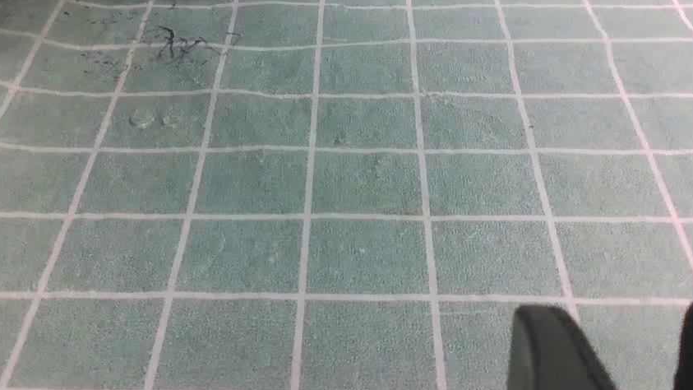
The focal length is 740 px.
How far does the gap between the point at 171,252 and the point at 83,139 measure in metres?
0.083

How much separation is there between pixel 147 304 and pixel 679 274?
18.7 centimetres

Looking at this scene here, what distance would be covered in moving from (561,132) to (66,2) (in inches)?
10.87

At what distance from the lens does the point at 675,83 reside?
1.118 feet

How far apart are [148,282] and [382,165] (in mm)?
106

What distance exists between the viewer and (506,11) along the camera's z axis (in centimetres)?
38.7

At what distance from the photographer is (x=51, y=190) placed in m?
0.305

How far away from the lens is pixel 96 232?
0.288 meters

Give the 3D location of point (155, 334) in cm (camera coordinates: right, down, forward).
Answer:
(-6.6, 4.8, 25.5)

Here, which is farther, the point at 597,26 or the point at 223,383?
the point at 597,26

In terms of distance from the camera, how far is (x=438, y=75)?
35.1 cm

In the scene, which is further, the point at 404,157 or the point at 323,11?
the point at 323,11

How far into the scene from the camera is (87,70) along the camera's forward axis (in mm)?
362

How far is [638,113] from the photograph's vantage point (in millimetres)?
327

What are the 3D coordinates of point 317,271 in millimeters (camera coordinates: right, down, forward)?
(-11, 28, 272)

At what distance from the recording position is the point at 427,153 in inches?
12.37

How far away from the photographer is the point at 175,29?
0.385 metres

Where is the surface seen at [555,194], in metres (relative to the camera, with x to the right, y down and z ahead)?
(0.081, 0.000, 0.295)

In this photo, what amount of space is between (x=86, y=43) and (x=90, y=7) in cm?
3.6

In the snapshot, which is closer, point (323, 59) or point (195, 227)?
point (195, 227)

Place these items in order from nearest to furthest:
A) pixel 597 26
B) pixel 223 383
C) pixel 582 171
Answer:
1. pixel 223 383
2. pixel 582 171
3. pixel 597 26

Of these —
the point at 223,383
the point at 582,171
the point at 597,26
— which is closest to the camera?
the point at 223,383

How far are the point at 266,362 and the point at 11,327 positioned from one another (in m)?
0.092
